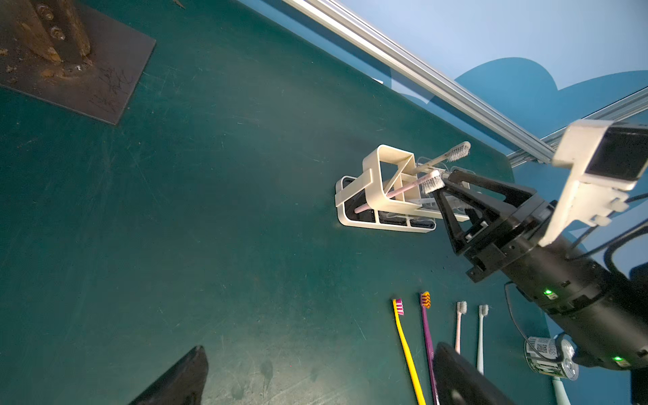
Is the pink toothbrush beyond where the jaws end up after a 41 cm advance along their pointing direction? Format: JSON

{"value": false}

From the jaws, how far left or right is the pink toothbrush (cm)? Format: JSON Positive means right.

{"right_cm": 9.5}

